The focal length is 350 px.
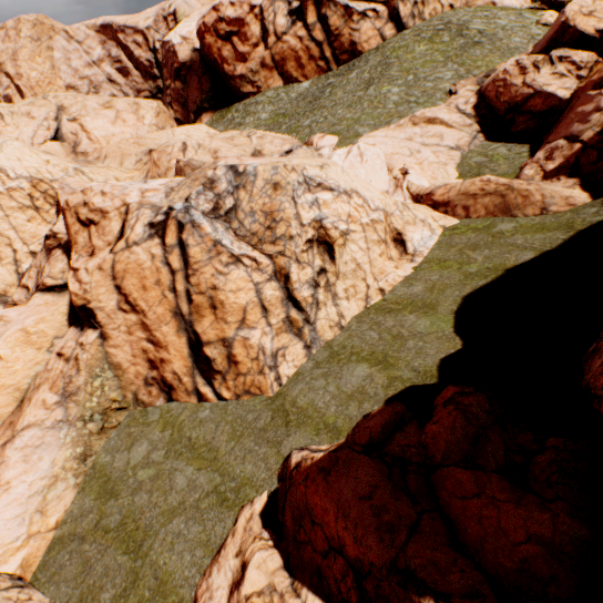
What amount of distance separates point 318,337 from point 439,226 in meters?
9.18

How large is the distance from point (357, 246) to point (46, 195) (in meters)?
24.7

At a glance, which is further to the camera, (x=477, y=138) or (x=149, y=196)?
(x=477, y=138)

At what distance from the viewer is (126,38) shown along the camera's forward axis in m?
61.4

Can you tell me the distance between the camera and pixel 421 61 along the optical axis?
36.7 metres

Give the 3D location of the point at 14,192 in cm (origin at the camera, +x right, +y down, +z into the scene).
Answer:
(-2024, -769, 2453)

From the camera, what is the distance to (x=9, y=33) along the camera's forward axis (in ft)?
212

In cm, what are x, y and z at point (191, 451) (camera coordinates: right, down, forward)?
(-400, 544, 1265)

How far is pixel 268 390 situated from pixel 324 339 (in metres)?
3.07

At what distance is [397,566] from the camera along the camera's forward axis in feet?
21.1

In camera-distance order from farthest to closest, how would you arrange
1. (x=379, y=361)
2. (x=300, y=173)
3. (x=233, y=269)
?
(x=300, y=173) > (x=233, y=269) > (x=379, y=361)

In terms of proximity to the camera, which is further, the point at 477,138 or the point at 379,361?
the point at 477,138

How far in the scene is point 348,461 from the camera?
894 cm

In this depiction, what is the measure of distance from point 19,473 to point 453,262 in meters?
19.2

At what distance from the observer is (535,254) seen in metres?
14.3

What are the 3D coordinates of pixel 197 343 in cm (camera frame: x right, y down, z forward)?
(-419, 168, 1416)

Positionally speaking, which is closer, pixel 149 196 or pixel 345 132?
pixel 149 196

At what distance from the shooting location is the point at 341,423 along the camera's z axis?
11.3 meters

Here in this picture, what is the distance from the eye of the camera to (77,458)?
13.6 meters

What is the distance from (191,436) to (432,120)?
26.1 metres

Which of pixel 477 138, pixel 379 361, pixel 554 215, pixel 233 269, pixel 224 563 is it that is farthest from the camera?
pixel 477 138

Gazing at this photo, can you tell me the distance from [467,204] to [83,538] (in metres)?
21.4

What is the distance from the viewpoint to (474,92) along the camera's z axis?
2684 cm
